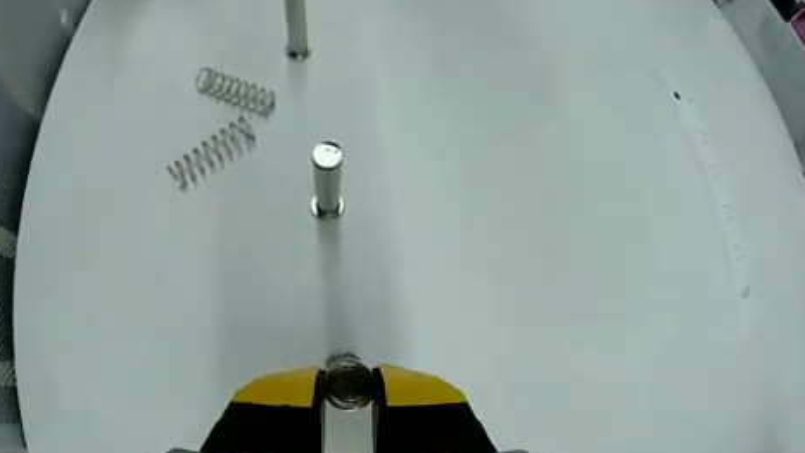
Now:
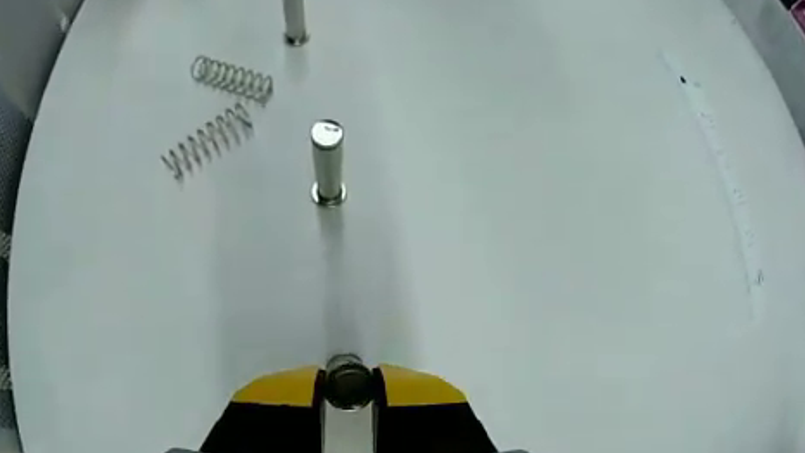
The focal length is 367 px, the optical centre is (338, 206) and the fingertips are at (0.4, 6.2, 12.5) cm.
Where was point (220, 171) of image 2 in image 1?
[223, 181]
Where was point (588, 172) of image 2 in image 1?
[578, 186]
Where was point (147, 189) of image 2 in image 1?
[151, 197]
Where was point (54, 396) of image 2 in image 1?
[57, 396]
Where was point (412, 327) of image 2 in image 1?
[406, 333]
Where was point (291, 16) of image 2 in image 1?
[294, 31]
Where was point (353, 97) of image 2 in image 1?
[352, 113]
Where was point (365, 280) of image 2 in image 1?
[362, 290]
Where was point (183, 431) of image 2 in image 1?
[184, 430]
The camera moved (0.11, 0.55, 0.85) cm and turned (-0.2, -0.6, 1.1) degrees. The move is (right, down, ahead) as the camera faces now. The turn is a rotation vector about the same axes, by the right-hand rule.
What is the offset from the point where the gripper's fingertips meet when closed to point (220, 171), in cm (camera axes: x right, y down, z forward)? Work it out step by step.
In image 1: (223, 181)
Lens distortion: too large to triangulate
Depth ≈ 18.2 cm
Right of the camera ≈ -6.1 cm
Down from the camera ≈ -1.8 cm
From the fingertips = (right, down, depth) - fingertips = (-6.1, -1.8, 18.2) - (0.4, 6.2, 12.5) = (-6.5, -8.0, 5.7) cm
Between the fingers? no
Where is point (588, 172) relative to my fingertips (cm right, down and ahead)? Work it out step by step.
In image 1: (578, 186)
Lens distortion: too large to triangulate
Depth ≈ 18.8 cm
Right of the camera ≈ 15.4 cm
Down from the camera ≈ -2.1 cm
From the fingertips = (right, down, depth) - fingertips = (15.4, -2.1, 18.8) - (0.4, 6.2, 12.5) = (15.0, -8.3, 6.3) cm
Between the fingers? no
